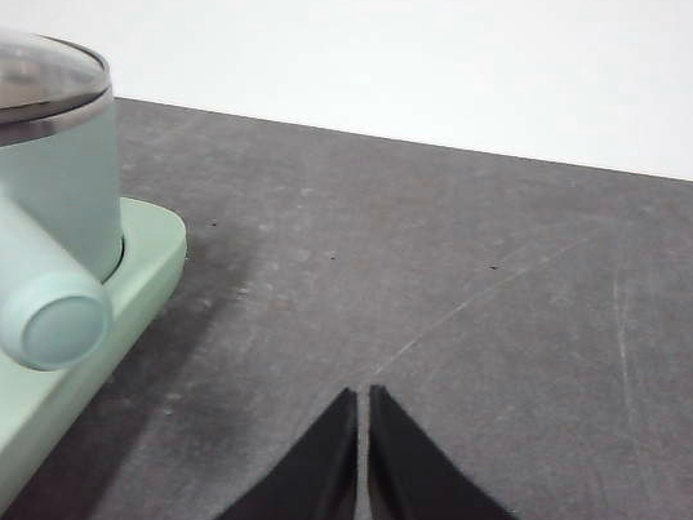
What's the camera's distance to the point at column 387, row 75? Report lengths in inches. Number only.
27.3
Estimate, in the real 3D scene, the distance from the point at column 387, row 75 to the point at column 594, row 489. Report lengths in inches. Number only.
21.1
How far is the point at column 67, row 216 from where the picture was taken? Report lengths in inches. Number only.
9.8
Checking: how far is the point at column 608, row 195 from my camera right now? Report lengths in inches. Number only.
24.8
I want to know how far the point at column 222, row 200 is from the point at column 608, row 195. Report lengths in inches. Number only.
16.2
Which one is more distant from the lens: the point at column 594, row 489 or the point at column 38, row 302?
point at column 594, row 489
